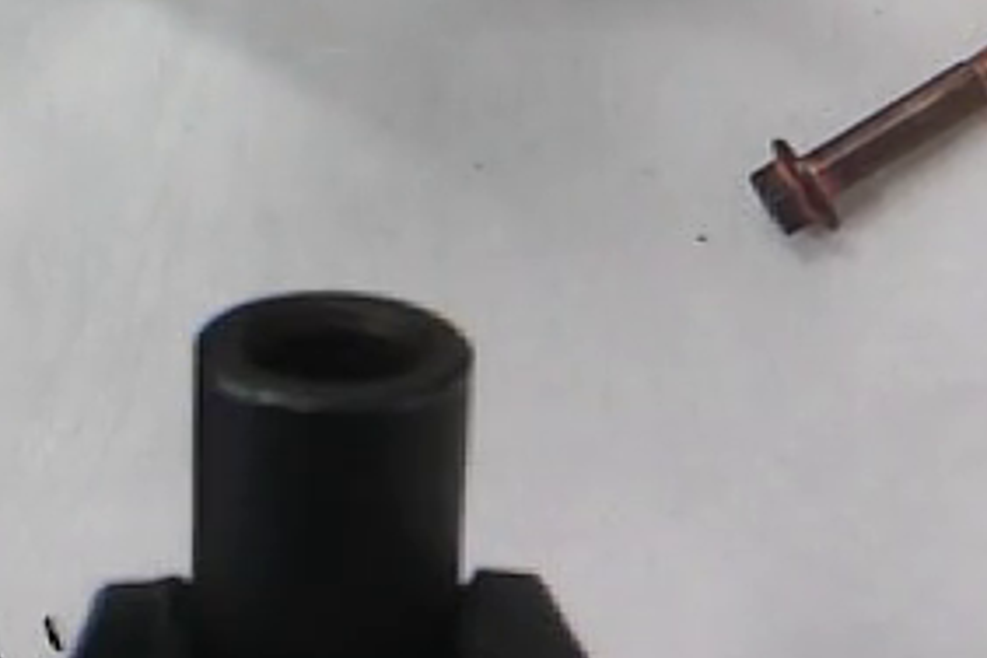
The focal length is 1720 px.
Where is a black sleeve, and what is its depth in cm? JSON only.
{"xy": [330, 530], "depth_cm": 10.2}
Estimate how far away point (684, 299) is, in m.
0.346
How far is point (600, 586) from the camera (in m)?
0.336
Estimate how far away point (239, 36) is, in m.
0.409
